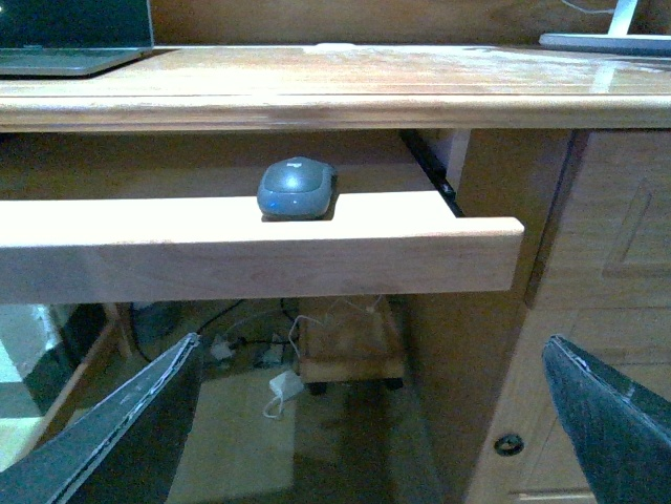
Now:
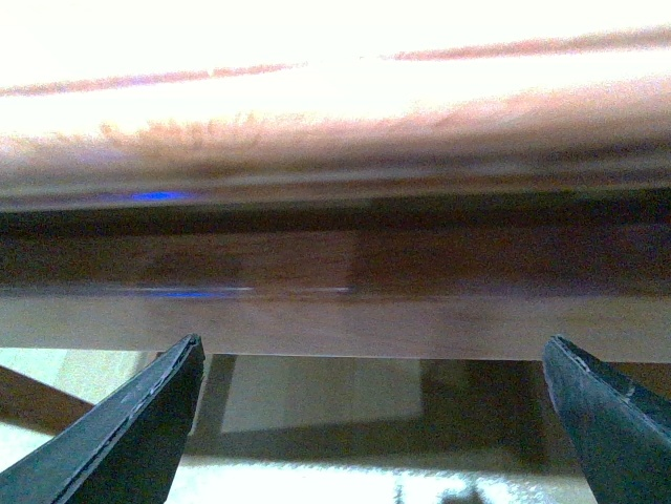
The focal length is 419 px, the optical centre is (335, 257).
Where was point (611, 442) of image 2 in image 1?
on the gripper
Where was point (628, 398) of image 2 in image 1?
on the gripper
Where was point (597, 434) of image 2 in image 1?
on the gripper
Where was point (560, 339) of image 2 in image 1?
on the gripper
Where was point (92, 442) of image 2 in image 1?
on the gripper
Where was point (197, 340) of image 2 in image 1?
on the gripper
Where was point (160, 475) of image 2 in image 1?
on the gripper
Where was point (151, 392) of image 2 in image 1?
on the gripper
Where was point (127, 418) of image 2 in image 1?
on the gripper
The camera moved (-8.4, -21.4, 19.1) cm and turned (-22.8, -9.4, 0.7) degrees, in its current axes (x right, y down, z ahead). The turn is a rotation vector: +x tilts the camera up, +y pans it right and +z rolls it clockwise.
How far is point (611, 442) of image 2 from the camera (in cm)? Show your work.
Same point in image 1: it moves with the camera, so can't triangulate
Depth by eye: about 8.0 cm
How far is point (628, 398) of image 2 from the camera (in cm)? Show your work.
Same point in image 1: it moves with the camera, so can't triangulate
Depth by eye: about 7.6 cm
